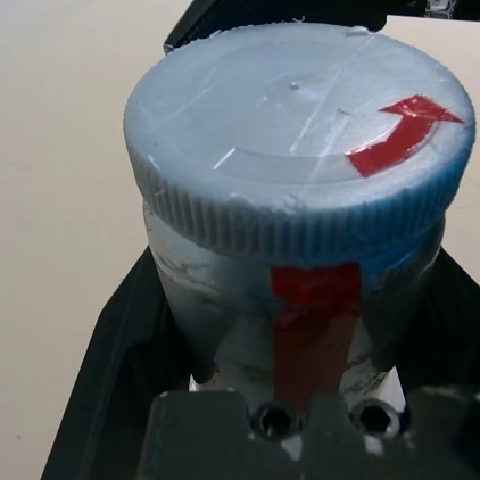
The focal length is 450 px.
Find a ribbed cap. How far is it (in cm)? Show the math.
Location: (289, 143)
Endpoints: (124, 128), (467, 159)
Apparent size = √((467 − 124)² + (159 − 128)²) = 344 px
Real size ≈ 5.2 cm
Distance from the camera = focal length × real size ÷ apparent size = 450 × 5.2 ÷ 344 = 6.8 cm
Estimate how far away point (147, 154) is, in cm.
6.7
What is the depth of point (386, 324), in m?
0.082
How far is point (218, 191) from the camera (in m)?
0.063
